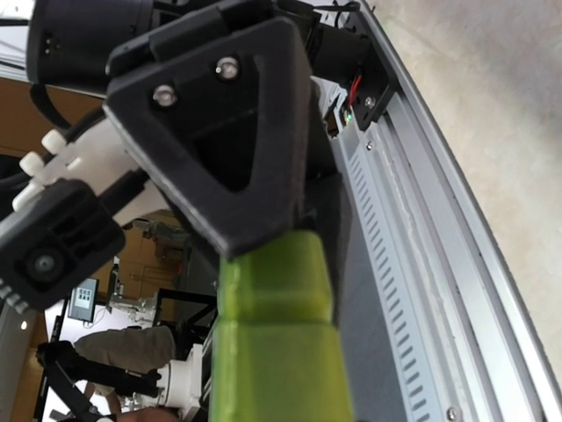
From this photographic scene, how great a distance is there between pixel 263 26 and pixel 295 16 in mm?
345

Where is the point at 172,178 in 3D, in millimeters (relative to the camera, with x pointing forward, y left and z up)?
(108, 26, 8)

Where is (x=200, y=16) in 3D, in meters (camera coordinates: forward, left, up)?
(0.138, 0.025, 0.064)

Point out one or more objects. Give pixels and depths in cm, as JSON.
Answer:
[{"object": "strip", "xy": [277, 334], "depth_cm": 8.3}]

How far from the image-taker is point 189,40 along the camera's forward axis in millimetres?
134

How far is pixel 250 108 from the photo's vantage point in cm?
13.2

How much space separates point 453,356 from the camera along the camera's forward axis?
28.4 cm

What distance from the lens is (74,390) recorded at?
2.960ft

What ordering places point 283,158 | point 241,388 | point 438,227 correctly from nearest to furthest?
point 241,388, point 283,158, point 438,227

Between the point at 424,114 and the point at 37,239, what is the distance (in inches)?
12.87

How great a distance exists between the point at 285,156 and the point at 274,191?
10mm

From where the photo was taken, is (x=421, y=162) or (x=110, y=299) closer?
(x=421, y=162)

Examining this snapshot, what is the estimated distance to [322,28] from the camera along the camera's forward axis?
0.473 meters

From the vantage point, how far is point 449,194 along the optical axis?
330 millimetres

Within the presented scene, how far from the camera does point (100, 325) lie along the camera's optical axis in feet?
10.716

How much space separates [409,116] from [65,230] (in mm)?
330

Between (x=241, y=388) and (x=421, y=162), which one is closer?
(x=241, y=388)

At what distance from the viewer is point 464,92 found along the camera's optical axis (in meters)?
0.326
